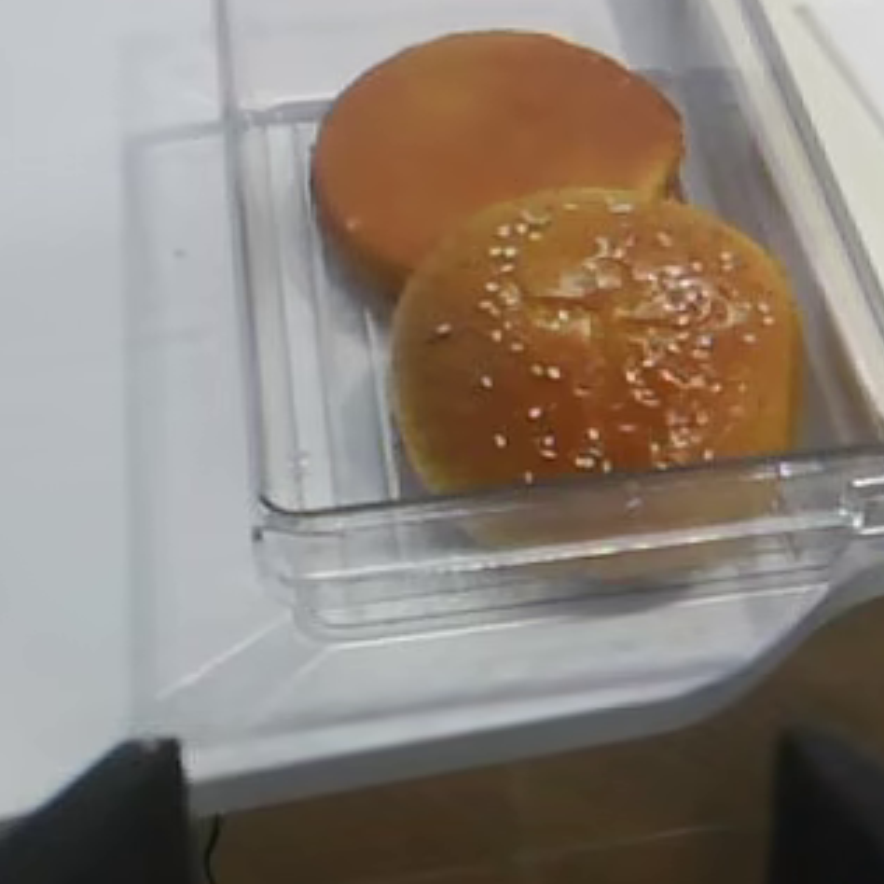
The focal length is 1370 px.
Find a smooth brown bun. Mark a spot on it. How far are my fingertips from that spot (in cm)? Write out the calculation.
Where the fingertips would meet: at (476, 881), depth: about 12.1 cm
Smooth brown bun: at (465, 124), depth: about 35.6 cm
Ahead = object depth - fingertip depth = 35.6 - 12.1 = 23.5 cm
Right of the fingertips: about -0.1 cm
Down from the fingertips: about -14.2 cm
Distance = sqrt(ahead^2 + right^2 + down^2) = sqrt(23.5^2 + (-0.1)^2 + (-14.2)^2) = 27.5 cm
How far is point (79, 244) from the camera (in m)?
0.367
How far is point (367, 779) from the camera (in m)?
0.291
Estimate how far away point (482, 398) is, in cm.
28.9
